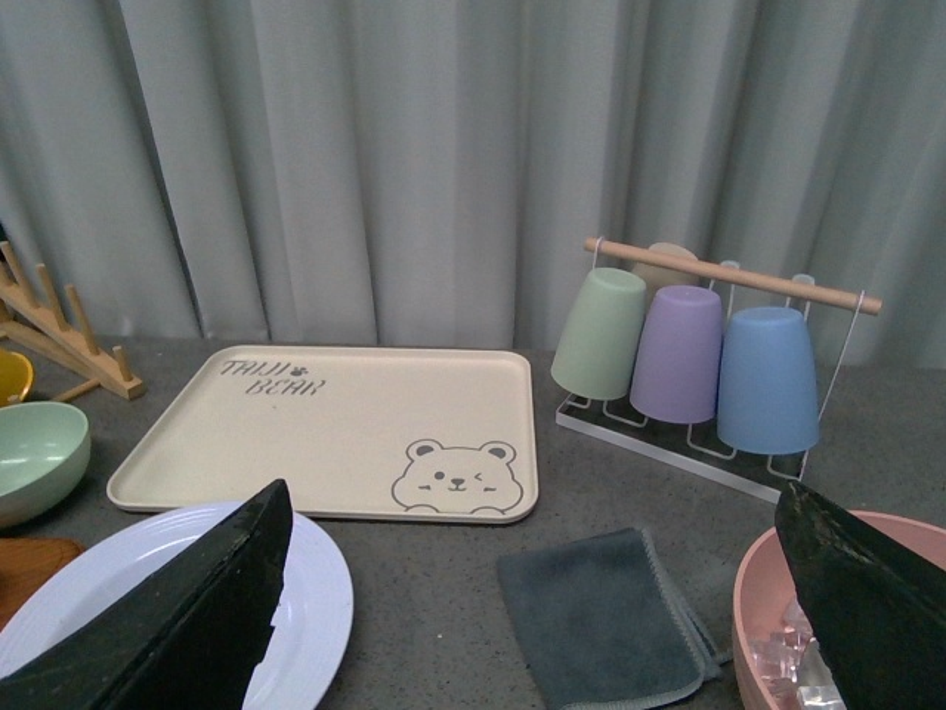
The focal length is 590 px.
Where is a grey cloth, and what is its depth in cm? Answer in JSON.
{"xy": [600, 616], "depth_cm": 39.7}
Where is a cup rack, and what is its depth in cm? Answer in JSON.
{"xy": [673, 454], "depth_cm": 54.6}
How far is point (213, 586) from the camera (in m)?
0.074
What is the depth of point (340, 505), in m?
0.501
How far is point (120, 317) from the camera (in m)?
0.749
